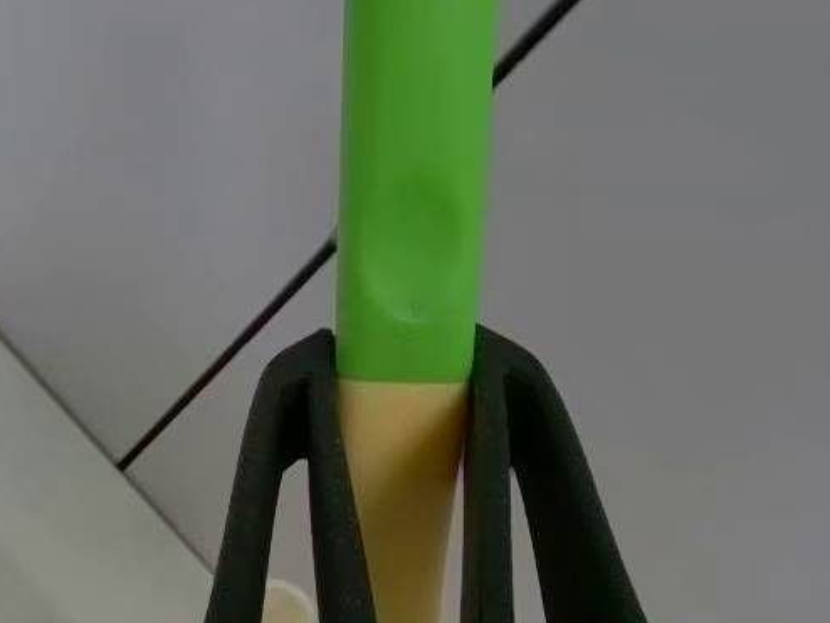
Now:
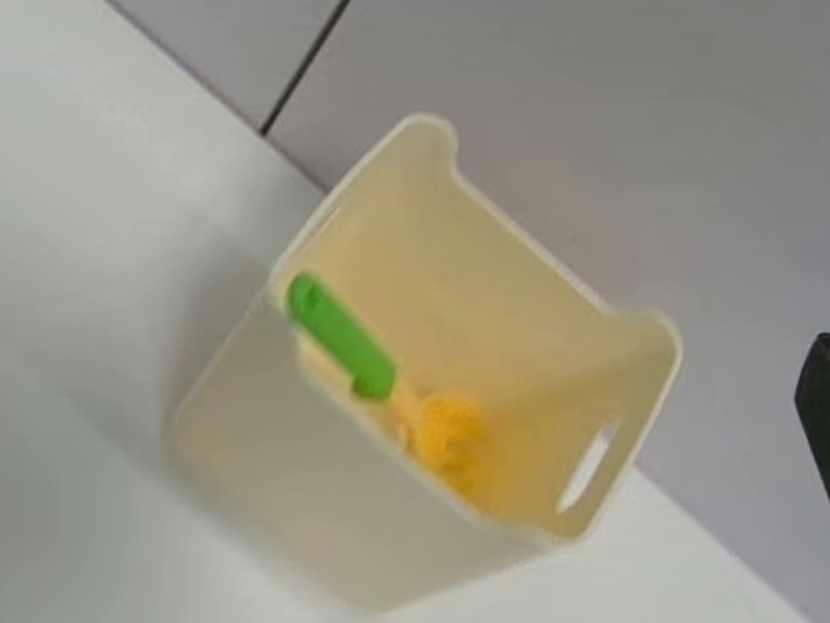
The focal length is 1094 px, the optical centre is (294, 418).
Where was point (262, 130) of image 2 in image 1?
[121, 464]
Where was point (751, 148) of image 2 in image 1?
out of view
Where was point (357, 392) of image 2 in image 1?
out of view
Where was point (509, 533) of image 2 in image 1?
out of view
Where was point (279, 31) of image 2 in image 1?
[144, 372]
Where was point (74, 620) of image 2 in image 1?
out of view
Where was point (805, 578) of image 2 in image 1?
out of view
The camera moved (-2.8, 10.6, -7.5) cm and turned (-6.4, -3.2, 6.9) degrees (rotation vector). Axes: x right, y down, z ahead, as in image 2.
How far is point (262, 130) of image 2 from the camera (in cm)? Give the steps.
Same point in image 1: (121, 464)
Lens distortion: small
With the camera's turn undone = (121, 464) rotated by (6.4, 3.2, -6.9) degrees = (182, 359)
Disparity in y = 359 − 130 = 229 px
Pixels from centre = 359 − 418 = -59 px
Depth = (focal length × move down − pixels from centre × move ahead) ÷ disparity = (1094 × 10.6 − (-59) × (-7.5)) ÷ 229 = (11596.4 − 442.5) ÷ 229 = 11153.9 ÷ 229 = 48.7 cm
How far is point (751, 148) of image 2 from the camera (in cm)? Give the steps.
Same point in image 1: out of view, so can't triangulate
Depth by eye ≈ 37.2 cm
